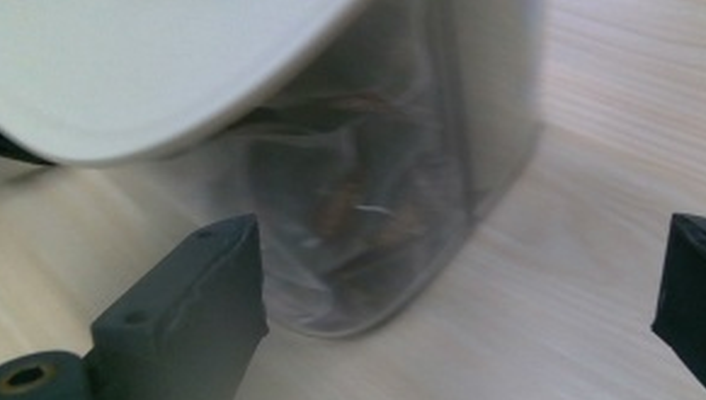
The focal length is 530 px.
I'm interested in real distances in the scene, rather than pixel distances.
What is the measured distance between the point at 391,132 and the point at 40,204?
221mm

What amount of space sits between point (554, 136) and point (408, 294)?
0.319 ft

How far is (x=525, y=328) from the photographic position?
172mm

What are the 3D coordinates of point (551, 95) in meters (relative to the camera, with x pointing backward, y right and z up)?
(-0.238, 0.093, 0.049)

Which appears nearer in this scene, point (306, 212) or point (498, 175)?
point (306, 212)

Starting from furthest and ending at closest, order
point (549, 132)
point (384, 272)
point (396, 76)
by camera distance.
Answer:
point (549, 132) → point (384, 272) → point (396, 76)

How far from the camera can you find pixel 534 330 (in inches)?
6.73

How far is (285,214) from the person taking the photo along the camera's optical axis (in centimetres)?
13.9

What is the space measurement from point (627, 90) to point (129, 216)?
0.783ft

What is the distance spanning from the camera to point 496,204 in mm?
208

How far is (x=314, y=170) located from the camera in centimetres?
13.6

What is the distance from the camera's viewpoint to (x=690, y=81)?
0.22 m

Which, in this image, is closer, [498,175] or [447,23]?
[447,23]

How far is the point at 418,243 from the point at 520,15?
0.08 metres

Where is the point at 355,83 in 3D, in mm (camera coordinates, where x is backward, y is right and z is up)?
(-129, 1, 28)

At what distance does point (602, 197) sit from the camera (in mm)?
196

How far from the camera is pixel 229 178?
0.418ft
